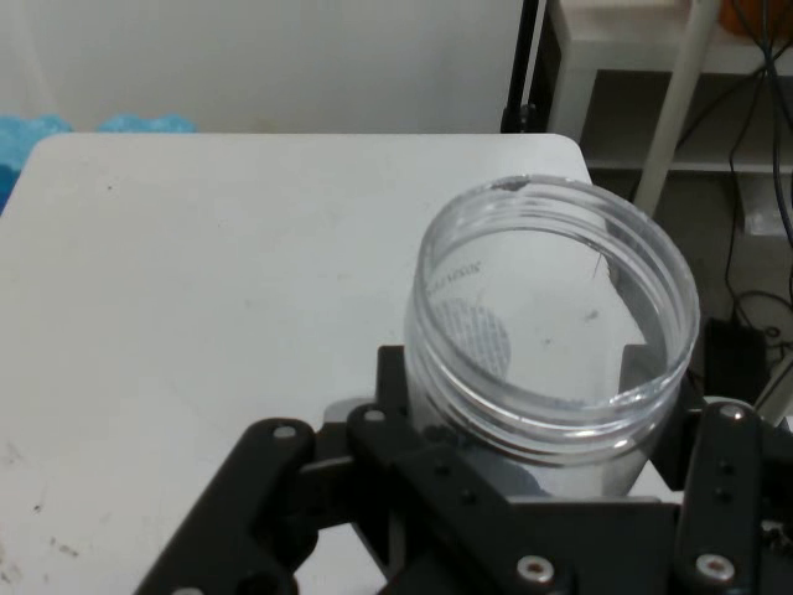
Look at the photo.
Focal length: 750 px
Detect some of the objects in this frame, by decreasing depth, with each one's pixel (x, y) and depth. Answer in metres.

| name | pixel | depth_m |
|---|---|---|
| white shelf | [625, 108] | 1.480 |
| black power adapter | [735, 366] | 1.283 |
| white shelf | [626, 35] | 1.212 |
| black metal pole | [512, 119] | 1.019 |

